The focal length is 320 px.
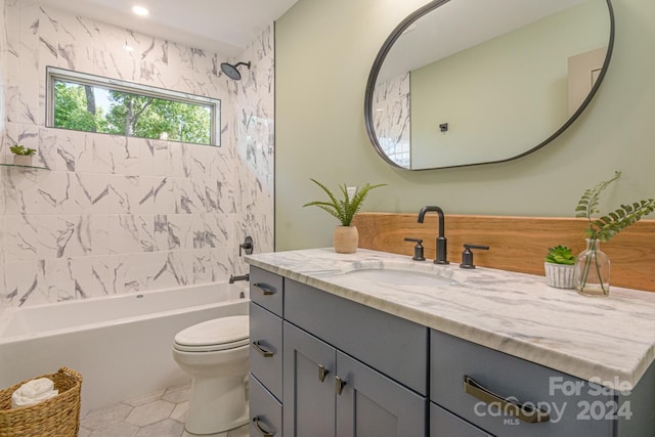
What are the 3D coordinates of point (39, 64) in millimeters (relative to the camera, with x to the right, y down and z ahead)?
(-2097, -1117, 2350)

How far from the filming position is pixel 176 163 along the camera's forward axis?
291 cm

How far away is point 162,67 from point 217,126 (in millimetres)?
660

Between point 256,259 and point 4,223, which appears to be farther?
point 4,223

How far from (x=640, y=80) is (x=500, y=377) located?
888 mm

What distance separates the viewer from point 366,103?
1648 mm

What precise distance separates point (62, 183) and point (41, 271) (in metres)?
0.67

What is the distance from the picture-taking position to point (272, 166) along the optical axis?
2523 mm

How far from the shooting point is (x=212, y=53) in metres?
3.06

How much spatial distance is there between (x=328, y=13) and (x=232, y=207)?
1.94m

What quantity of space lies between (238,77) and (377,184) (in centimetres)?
192

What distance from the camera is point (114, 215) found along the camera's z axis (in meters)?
2.64

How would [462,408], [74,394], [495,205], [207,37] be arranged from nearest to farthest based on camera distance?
[462,408]
[495,205]
[74,394]
[207,37]

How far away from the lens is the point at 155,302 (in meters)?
2.77

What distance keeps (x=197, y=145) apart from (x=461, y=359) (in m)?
2.98

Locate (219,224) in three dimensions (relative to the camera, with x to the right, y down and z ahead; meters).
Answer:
(-1.06, 0.06, 3.17)

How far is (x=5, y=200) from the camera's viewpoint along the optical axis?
2.25 meters

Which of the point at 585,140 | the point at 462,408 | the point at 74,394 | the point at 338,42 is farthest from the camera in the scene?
the point at 338,42

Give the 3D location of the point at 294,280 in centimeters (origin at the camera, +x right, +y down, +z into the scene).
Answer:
(-12, 22, 113)

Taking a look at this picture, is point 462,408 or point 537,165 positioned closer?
point 462,408

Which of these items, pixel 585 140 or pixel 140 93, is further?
pixel 140 93

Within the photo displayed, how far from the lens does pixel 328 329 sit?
0.97 m

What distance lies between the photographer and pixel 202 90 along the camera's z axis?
9.99ft
